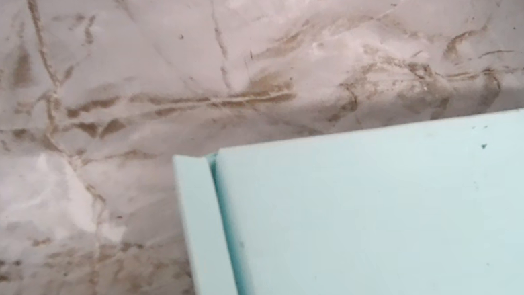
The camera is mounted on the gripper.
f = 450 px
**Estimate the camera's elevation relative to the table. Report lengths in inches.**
6

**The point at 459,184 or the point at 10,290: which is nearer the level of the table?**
point at 10,290

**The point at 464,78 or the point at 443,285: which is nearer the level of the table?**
point at 464,78

